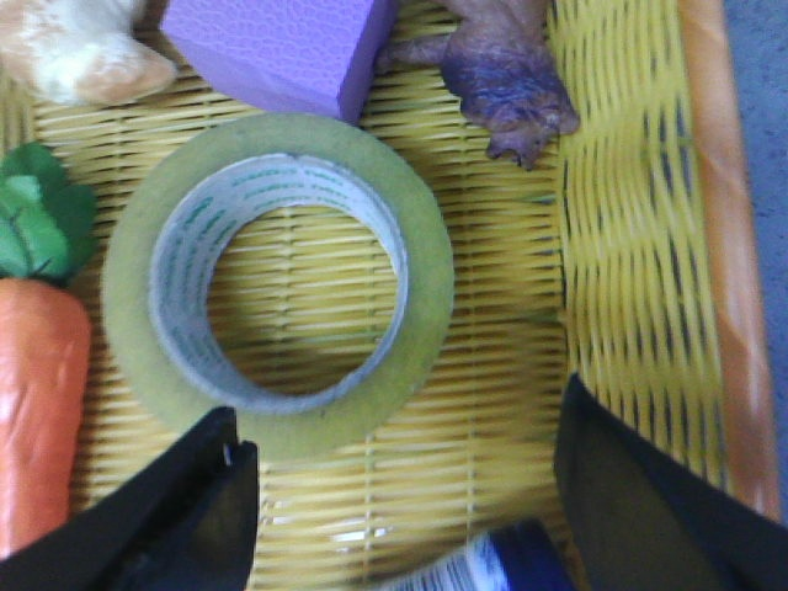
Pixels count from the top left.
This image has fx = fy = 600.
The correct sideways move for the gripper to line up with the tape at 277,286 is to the left.
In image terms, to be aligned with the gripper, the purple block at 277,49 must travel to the right.
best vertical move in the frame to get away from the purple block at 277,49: down
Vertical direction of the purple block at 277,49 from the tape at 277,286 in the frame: up
